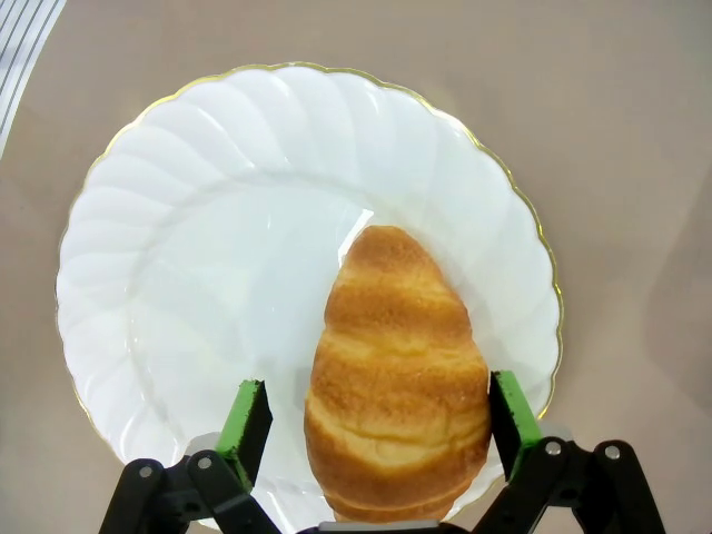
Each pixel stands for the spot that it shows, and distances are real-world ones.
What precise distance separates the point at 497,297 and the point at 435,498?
0.243 ft

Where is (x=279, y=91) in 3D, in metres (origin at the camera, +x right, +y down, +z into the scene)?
(-0.027, -0.066, 0.132)

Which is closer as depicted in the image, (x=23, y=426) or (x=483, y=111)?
(x=483, y=111)

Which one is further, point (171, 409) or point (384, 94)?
point (171, 409)

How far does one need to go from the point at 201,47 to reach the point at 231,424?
0.145m

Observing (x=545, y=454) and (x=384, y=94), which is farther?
(x=384, y=94)

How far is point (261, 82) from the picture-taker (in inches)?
5.14

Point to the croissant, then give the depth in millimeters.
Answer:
(395, 379), 113 millimeters

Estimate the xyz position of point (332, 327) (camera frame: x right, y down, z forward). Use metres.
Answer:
(-0.008, 0.016, 0.124)

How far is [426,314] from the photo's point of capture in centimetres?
12.1

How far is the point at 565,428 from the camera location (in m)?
0.098

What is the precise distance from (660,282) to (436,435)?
13.2 cm

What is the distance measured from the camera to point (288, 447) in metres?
0.170

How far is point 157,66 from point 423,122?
0.116m

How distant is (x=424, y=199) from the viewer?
5.43 inches

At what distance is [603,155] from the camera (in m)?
0.139

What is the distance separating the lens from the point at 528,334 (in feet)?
0.466

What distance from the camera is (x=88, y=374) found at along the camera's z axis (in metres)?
0.161
